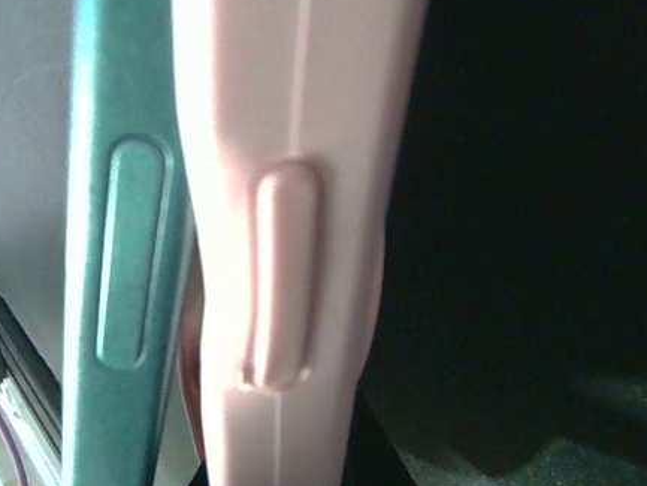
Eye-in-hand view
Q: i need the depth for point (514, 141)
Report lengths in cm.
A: The camera is 7.1 cm from point (514, 141).
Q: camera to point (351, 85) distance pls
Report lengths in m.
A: Point (351, 85) sits about 0.036 m away.
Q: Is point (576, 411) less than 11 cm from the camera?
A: yes
